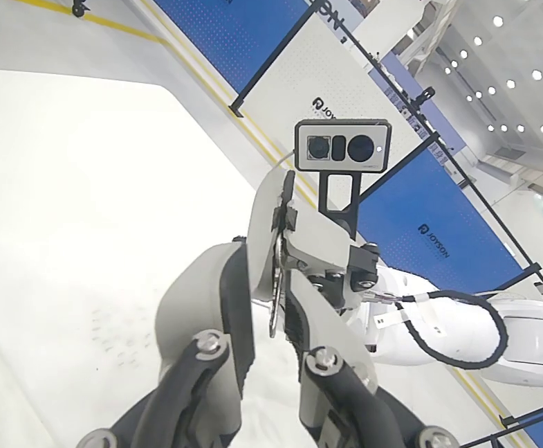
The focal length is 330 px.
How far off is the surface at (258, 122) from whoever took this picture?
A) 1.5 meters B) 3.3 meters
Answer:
B)
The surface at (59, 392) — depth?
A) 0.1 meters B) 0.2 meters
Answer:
B)
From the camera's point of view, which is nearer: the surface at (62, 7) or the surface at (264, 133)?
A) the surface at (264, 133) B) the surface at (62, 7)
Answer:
B)
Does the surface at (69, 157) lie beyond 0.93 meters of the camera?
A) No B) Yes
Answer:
A)
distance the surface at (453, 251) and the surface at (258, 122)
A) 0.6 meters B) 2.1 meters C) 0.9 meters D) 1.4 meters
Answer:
B)
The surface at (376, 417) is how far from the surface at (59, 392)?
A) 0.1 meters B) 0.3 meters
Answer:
B)
